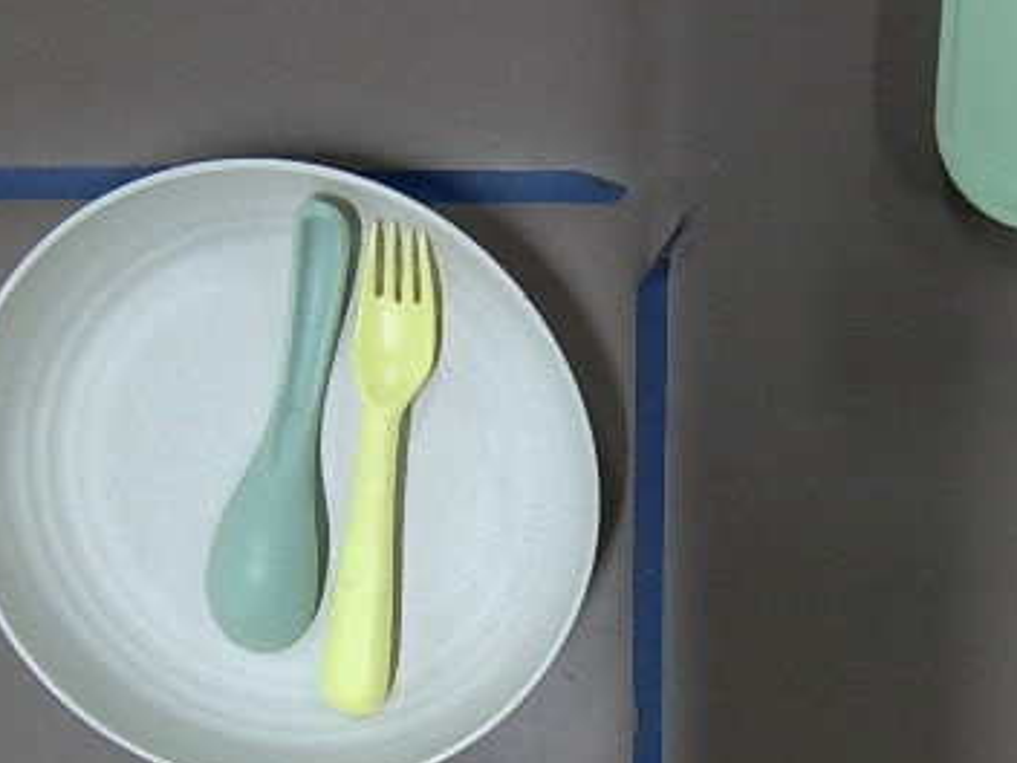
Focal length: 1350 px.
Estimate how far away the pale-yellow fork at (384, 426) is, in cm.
44.5
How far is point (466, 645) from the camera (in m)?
0.46
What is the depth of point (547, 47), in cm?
41.6
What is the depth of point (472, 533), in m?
0.45
